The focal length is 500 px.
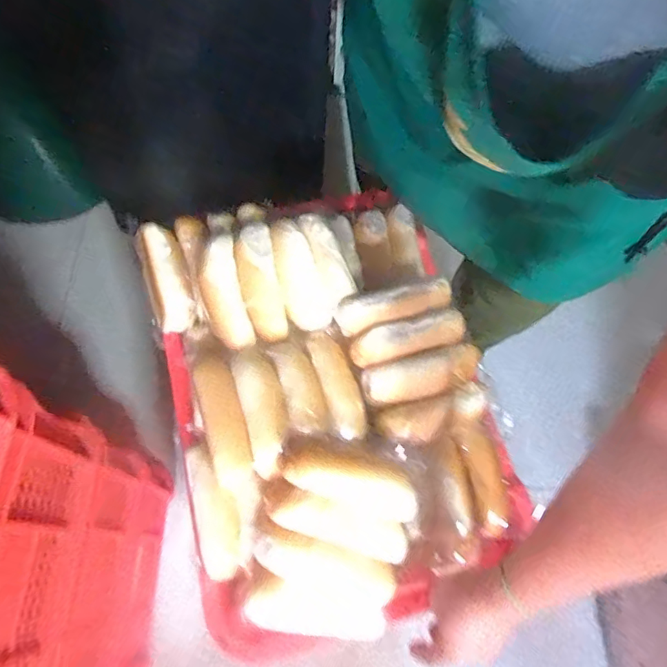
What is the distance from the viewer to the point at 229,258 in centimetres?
57.7

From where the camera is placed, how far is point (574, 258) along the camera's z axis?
1.733 ft

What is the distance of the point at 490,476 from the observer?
561mm

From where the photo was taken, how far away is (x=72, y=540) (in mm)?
521

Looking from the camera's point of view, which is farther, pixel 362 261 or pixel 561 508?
pixel 362 261

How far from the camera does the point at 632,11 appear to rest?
0.19 m

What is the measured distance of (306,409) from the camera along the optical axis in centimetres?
51.5

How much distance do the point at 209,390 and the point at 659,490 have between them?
40.0 centimetres

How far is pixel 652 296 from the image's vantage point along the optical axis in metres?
0.91

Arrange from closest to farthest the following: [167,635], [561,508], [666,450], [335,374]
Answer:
1. [666,450]
2. [561,508]
3. [335,374]
4. [167,635]

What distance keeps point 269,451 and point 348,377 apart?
0.386ft

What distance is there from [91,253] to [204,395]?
679 mm

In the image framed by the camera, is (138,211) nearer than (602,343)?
Yes

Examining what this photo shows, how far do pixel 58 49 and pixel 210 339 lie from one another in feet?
1.46

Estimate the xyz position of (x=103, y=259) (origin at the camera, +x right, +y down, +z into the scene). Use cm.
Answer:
(-47.9, -15.4, 104.8)

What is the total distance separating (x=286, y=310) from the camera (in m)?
0.57

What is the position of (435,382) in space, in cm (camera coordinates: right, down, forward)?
(11.0, 5.3, 54.2)

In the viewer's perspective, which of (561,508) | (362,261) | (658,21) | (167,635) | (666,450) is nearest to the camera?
(658,21)

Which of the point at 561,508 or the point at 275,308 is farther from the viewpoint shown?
the point at 275,308

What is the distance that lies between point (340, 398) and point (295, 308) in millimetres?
115

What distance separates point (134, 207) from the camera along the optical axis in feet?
2.61

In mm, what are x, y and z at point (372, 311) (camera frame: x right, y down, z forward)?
(43, -24, 559)

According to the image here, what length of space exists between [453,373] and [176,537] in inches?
23.48
